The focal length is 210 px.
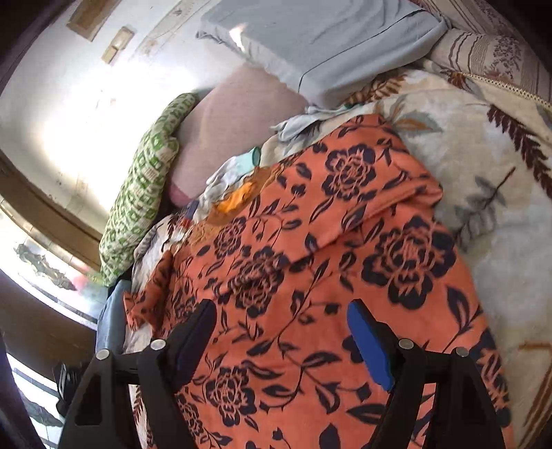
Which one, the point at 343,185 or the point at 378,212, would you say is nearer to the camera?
the point at 378,212

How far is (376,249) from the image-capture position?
16.6cm

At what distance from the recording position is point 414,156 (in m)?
0.171

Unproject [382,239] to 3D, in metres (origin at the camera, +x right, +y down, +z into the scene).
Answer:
(0.088, -0.003, 0.167)

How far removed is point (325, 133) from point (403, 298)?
12.06 inches

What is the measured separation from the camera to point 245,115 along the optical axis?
16.56 inches

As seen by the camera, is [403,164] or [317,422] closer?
[317,422]

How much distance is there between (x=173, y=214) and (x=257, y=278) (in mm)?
472

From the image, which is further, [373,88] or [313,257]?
[373,88]

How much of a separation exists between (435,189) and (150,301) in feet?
1.485

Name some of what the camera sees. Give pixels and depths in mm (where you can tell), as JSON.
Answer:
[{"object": "brightly lit pale wall", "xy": [86, 97]}, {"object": "dusty pink pillow", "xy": [235, 121], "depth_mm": 433}, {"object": "light grey-blue pillow", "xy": [328, 45]}, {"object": "orange garment", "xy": [328, 242], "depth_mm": 201}]

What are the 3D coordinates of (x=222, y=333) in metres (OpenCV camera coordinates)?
(-0.071, 0.111, 0.239)

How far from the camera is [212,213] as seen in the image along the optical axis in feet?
1.334

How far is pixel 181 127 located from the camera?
1.649ft

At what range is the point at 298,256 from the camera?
8.48 inches

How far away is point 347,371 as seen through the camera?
0.127 metres

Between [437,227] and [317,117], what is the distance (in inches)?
11.56

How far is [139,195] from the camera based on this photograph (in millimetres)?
504
